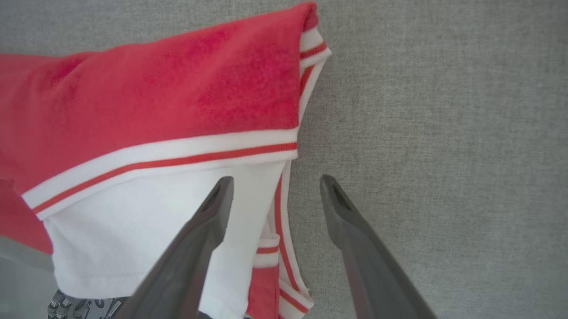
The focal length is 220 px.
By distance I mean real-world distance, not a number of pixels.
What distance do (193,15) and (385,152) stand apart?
0.121 meters

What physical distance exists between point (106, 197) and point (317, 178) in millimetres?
113

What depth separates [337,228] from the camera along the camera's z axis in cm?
8.3

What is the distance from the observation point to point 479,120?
9.6cm

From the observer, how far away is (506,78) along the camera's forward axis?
9.2 cm

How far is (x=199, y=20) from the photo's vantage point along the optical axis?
11.3 cm

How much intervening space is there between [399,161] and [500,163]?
0.146 feet

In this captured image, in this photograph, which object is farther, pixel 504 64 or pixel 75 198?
pixel 75 198

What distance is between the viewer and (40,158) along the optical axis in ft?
0.361

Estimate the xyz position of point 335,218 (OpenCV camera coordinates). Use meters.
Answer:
(0.021, 0.023, 0.085)

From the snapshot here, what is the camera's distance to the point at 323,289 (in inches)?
4.98

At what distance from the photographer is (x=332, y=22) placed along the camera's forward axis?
0.102m

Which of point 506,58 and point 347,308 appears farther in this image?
point 347,308

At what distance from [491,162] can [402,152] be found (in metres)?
0.040

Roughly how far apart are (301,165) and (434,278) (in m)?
0.091

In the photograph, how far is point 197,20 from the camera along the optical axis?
113 mm

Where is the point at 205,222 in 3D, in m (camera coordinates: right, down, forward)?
(-0.027, 0.022, 0.075)

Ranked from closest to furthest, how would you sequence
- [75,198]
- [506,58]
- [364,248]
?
[364,248] < [506,58] < [75,198]

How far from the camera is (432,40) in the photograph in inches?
3.79

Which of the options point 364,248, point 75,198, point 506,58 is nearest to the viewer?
point 364,248

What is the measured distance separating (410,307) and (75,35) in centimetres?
20.9

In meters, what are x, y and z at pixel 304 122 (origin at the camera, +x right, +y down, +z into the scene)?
(0.011, -0.019, 0.111)

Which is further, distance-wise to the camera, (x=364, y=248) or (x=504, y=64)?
(x=504, y=64)
